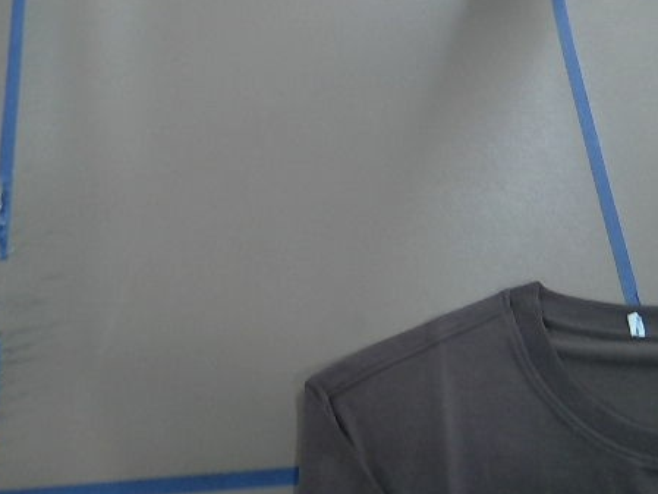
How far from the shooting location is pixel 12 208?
44.0cm

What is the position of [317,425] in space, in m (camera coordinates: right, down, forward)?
(-0.007, 0.105, 0.395)

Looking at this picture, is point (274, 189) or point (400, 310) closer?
point (400, 310)

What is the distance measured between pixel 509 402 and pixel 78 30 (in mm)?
391

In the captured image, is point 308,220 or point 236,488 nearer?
point 236,488

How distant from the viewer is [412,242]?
445mm

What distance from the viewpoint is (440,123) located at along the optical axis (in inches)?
18.93

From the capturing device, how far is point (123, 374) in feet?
1.320

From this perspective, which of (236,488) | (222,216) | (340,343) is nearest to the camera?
(236,488)

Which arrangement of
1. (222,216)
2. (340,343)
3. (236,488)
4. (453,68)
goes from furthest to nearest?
(453,68) → (222,216) → (340,343) → (236,488)

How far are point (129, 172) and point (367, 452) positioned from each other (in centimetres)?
23.8

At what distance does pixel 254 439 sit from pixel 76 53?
299 mm

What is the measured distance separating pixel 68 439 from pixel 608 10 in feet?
1.580

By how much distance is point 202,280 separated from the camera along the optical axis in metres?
0.428

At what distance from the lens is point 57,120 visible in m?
0.466

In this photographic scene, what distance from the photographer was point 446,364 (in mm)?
413

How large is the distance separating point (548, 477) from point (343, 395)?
5.01 inches

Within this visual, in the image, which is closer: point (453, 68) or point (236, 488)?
point (236, 488)

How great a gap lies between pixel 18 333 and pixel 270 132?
0.208 meters

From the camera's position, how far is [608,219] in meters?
0.458

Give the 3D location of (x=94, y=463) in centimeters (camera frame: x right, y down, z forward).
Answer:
(-13.5, 12.5, 38.1)

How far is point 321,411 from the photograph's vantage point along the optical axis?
1.307ft

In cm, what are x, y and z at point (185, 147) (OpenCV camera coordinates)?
(-9.7, -6.7, 46.4)
